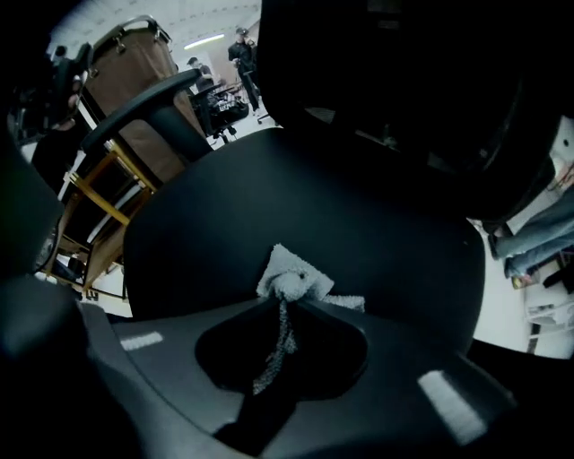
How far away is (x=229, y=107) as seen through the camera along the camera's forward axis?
2.563 ft

